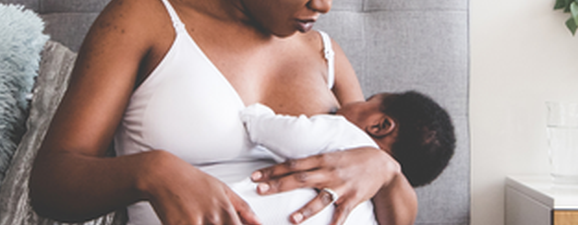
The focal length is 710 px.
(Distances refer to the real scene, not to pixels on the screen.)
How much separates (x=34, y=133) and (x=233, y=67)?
18.3 inches

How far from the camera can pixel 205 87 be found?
41.4 inches

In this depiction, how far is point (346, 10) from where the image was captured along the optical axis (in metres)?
1.75

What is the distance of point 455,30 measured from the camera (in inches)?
69.1

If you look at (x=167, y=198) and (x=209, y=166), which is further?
(x=209, y=166)

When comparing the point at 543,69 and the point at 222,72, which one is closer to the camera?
the point at 222,72

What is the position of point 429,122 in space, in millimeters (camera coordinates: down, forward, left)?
(15, 1125, -221)

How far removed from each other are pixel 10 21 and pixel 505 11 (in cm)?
124

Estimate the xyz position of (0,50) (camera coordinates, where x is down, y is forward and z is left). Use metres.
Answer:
(-0.13, 1.40, 0.58)

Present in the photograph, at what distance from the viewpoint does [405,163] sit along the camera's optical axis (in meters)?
1.14

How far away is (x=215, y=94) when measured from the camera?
105cm

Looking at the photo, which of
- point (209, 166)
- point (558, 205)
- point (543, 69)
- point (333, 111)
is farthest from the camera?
point (543, 69)

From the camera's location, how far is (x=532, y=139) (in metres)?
1.90

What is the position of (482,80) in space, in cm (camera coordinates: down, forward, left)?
(-9, 190, -52)

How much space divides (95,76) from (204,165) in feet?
0.68

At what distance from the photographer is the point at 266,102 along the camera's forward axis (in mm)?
1183

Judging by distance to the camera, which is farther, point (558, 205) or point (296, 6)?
point (558, 205)

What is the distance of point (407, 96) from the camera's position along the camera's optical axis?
1.15m

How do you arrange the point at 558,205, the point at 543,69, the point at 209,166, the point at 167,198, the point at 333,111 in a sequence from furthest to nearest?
the point at 543,69
the point at 558,205
the point at 333,111
the point at 209,166
the point at 167,198

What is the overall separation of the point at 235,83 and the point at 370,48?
69 cm

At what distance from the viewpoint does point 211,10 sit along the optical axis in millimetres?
1183

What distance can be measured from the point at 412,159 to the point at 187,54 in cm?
39

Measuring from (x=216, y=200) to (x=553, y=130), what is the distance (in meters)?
1.09
